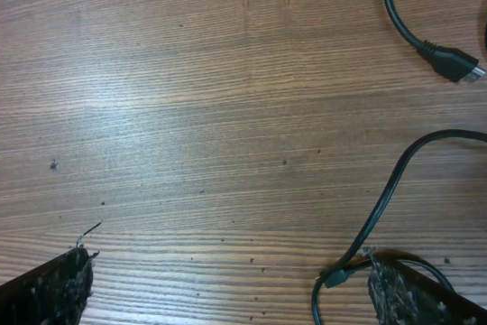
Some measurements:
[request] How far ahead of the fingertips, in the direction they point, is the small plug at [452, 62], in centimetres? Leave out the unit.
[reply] 18.4
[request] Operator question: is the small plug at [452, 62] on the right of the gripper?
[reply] yes
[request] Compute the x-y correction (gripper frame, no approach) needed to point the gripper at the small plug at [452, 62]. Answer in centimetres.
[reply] right: 18.2; up: 4.1
